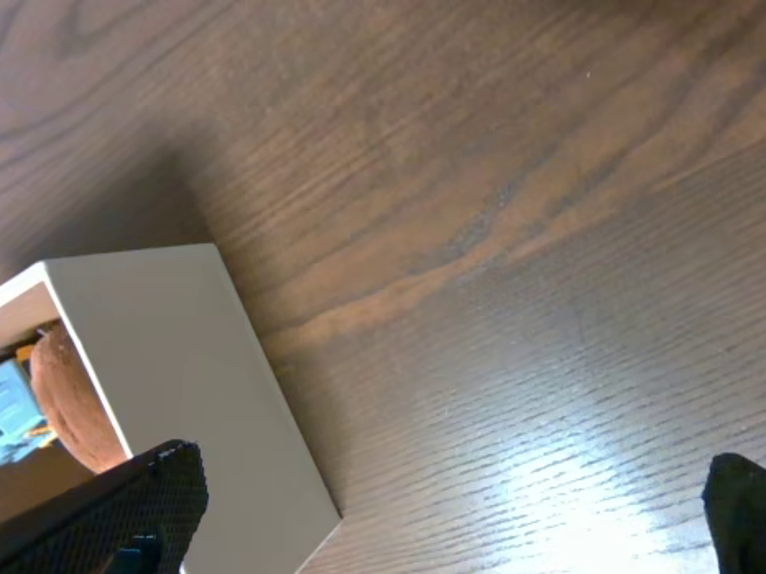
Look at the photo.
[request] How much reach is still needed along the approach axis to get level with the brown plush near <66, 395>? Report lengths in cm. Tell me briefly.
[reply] Still 13.1 cm.
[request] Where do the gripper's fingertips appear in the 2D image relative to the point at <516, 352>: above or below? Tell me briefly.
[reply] The gripper's fingertips appear below the point at <516, 352> in the 2D image.
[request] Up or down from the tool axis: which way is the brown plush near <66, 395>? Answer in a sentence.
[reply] In the tool frame, pointing straight at the brown plush near <66, 395> requires the gripper to move down.
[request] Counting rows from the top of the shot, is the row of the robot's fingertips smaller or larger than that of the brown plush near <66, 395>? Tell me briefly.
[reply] The row number is larger for the robot's fingertips.
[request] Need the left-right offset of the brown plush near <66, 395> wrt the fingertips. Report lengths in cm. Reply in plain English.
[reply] Roughly 18.0 cm to the left for the brown plush near <66, 395>.
